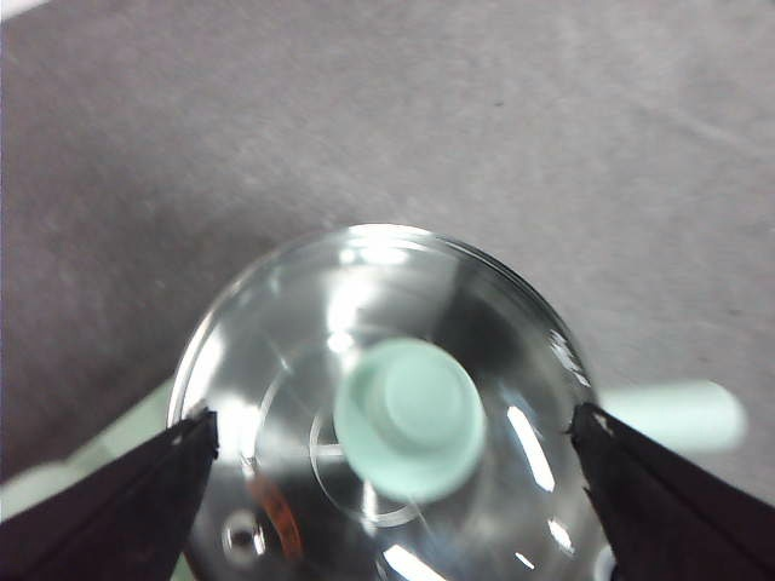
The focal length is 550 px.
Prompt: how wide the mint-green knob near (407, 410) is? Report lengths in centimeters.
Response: Maybe 4.9 cm.

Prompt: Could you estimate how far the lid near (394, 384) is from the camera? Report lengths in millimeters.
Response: I'd estimate 162 mm.

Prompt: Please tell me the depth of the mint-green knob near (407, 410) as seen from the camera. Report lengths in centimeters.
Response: Looks like 16.2 cm.

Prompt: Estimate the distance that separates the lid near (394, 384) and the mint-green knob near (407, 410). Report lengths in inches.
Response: ~0.3 in

